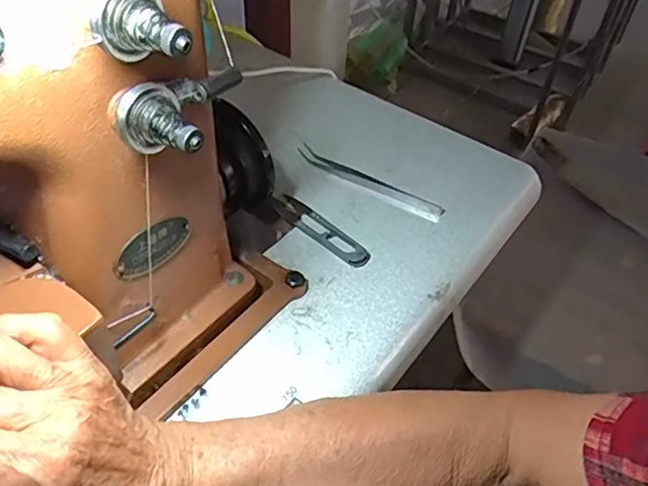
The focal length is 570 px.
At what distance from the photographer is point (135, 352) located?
1.198 ft

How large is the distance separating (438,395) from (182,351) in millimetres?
171

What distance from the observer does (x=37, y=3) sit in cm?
21.7

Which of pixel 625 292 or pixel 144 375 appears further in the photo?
pixel 625 292

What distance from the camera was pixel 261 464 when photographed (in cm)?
30.2

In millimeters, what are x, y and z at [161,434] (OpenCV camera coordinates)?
(-87, 102, 303)

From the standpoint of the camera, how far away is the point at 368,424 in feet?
1.09

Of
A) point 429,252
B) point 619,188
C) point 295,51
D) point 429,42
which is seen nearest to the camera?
point 429,252

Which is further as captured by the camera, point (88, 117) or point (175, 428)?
point (175, 428)

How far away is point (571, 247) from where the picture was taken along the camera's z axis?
0.78 m

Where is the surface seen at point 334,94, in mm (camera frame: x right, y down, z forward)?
(11, -160, 610)

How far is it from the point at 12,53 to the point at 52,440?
0.510 feet

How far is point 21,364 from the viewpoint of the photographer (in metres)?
0.25

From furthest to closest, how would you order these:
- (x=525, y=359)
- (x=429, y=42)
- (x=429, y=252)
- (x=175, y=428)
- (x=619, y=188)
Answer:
(x=429, y=42)
(x=619, y=188)
(x=525, y=359)
(x=429, y=252)
(x=175, y=428)

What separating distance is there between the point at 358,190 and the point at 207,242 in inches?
6.98

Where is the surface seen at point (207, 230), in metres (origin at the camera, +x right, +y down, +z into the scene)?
(-0.076, -0.008, 0.372)

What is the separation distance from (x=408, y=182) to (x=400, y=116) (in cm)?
11.1

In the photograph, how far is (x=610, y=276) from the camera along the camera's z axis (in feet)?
2.48

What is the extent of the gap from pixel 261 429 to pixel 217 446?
26mm

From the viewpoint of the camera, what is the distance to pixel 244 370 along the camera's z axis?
382 millimetres

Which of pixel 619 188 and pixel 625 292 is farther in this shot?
pixel 619 188

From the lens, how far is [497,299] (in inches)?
27.16

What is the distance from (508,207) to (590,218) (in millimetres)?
380
